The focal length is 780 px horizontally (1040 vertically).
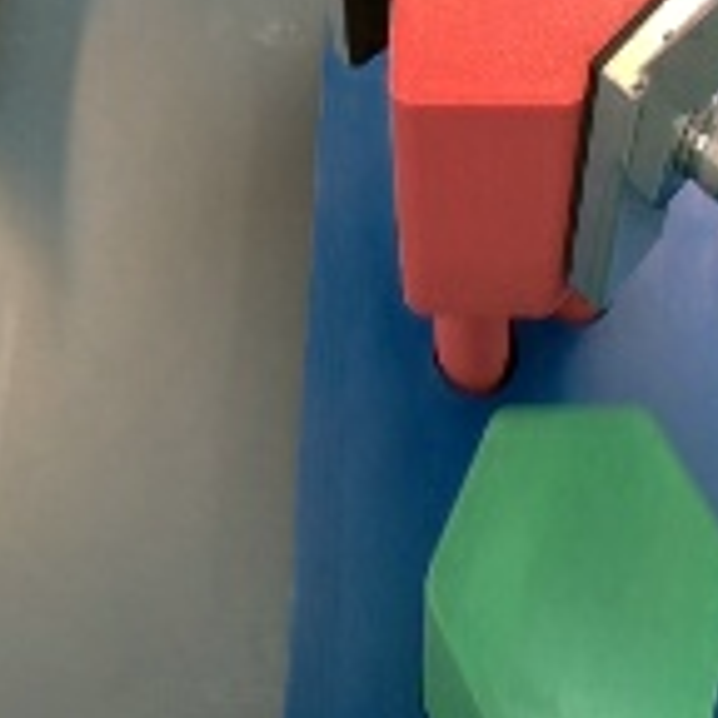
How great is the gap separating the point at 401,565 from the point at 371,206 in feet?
0.210

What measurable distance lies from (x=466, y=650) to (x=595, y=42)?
0.069 meters

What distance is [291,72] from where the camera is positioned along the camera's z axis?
0.877 feet

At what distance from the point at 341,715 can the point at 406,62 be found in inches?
3.28

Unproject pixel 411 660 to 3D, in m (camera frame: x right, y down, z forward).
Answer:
(0.010, 0.040, 0.142)

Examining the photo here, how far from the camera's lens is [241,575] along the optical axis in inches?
8.04

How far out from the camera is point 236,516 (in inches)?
8.29

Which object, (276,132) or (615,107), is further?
(276,132)

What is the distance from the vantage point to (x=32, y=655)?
201mm

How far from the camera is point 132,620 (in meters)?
0.202

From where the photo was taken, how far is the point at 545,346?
0.173 meters

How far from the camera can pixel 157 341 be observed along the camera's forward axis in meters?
0.231

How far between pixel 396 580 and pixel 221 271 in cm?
11.3

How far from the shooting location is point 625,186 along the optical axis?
115 mm

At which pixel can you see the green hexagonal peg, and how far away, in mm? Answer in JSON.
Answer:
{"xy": [580, 620], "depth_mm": 100}

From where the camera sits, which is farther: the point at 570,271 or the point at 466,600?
the point at 570,271

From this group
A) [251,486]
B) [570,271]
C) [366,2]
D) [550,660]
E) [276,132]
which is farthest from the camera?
[276,132]

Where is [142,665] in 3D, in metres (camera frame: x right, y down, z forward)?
(-0.051, 0.055, 0.198)
